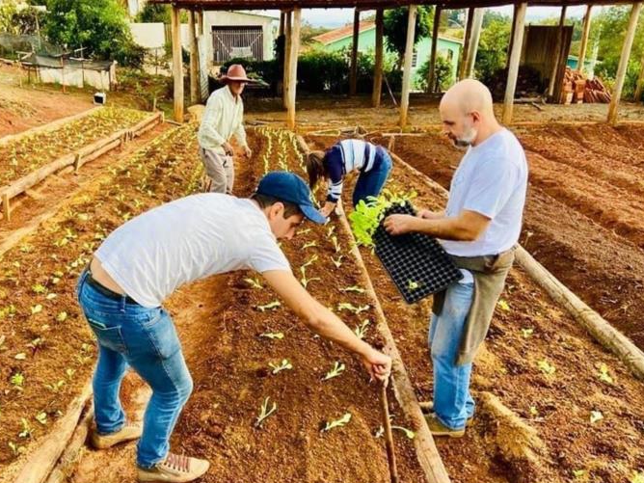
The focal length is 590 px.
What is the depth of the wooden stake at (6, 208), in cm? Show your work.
Opposite edges: (5, 193), (6, 220)
True size ≈ 35.0 cm
Size in pixels = √((6 − 5)² + (220 − 193)²) = 27 px
Distance = focal length × true size / size in pixels = 590 × 35.0 / 27 = 764.8 cm
